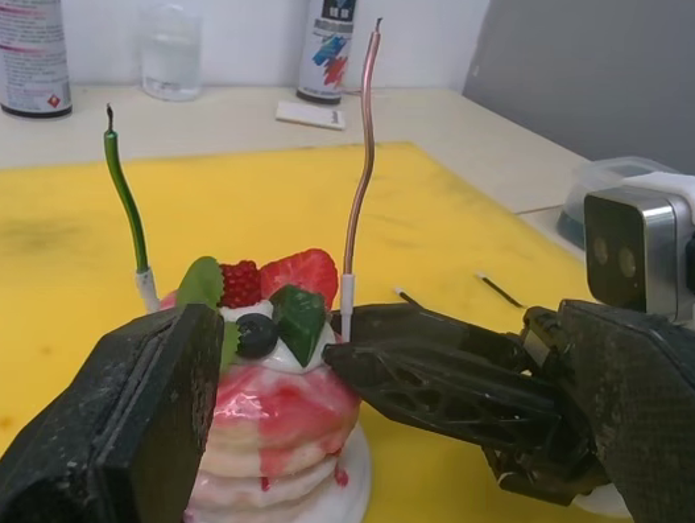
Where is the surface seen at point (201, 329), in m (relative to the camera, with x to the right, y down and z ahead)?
(-0.023, 0.011, 0.083)

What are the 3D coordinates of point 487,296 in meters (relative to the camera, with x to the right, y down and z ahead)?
(0.097, 0.024, 0.361)

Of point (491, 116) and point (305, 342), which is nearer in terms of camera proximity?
point (305, 342)

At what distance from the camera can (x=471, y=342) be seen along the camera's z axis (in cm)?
19.1

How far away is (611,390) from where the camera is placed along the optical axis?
82mm

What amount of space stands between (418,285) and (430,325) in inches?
6.50

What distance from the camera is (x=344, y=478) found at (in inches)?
8.08

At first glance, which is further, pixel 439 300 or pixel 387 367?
pixel 439 300

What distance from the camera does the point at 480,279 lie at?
1.242 feet

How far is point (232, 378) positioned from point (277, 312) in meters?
0.03

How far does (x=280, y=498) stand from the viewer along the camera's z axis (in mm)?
173

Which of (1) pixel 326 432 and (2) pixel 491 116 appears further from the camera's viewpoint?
(2) pixel 491 116

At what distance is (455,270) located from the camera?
383 mm

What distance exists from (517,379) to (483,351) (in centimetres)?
3.0

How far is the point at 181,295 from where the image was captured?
0.520 feet

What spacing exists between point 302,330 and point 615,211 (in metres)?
0.10

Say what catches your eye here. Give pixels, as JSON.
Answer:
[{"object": "green candle", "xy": [127, 200]}]

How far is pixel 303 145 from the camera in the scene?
57.3 centimetres
